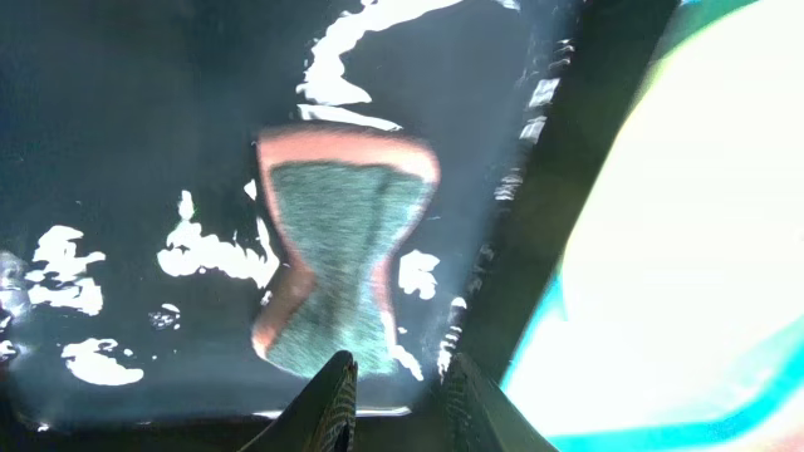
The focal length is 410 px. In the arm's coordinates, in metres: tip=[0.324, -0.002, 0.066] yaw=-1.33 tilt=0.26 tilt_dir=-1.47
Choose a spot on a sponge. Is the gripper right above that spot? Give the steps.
Sponge: pixel (339, 251)
Going straight down, the gripper lands at: (364, 260)
Error right in the picture ~ -0.008 m
Error up in the picture ~ 0.004 m
Picture right, in the arm's axes = (cos(yaw), sin(yaw)) = (cos(-1.33), sin(-1.33)) = (0.238, -0.971)
Picture up, in the arm's axes = (-sin(yaw), cos(yaw)) = (0.971, 0.238)
Move = error right * picture right + error up * picture up = -0.008 * (0.238, -0.971) + 0.004 * (0.971, 0.238) = (0.002, 0.009) m
Target = tip + move = (0.324, -0.002) + (0.002, 0.009) = (0.326, 0.007) m
Distance to move = sqrt(0.002**2 + 0.009**2) = 0.009 m
Lined up (within 0.02 m)? 0.009 < 0.02, so yes
